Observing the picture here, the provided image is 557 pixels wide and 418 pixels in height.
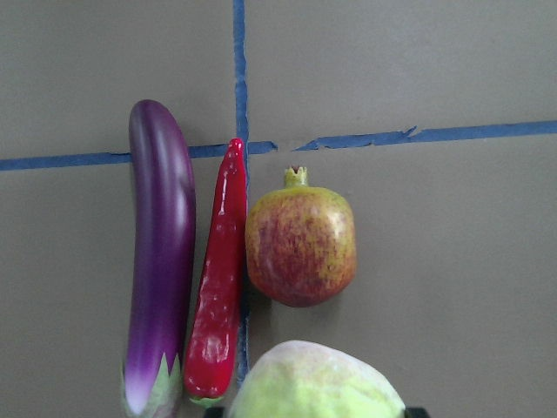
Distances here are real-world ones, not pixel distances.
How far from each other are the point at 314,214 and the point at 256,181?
88mm

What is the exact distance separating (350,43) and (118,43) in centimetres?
18.3

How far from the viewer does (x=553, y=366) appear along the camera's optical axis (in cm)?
24.0

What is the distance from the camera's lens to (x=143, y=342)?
0.224 m

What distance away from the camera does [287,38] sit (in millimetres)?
305

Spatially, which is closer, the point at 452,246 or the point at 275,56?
the point at 452,246

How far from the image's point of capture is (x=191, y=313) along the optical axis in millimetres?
257

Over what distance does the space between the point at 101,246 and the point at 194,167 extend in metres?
0.086

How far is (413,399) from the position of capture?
0.243 m

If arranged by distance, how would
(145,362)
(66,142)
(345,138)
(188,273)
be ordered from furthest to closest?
1. (66,142)
2. (345,138)
3. (188,273)
4. (145,362)

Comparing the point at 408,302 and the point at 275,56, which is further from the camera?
the point at 275,56

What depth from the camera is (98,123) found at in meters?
0.307

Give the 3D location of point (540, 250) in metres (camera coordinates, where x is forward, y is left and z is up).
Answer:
(0.254, -0.167, -0.027)

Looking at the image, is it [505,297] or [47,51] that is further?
[47,51]

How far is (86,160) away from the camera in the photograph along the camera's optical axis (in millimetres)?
301

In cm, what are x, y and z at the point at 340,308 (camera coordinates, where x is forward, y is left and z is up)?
(25.8, -4.0, -6.5)

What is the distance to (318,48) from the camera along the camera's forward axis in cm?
30.1

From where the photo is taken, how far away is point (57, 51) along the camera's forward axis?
325 millimetres

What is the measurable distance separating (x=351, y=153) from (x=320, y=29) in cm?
10.2

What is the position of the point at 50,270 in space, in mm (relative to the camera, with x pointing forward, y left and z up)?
(284, 162, -45)

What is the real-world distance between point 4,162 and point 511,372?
38.3 centimetres

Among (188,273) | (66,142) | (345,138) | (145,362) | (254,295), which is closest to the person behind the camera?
(145,362)

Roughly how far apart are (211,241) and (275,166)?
0.077 metres
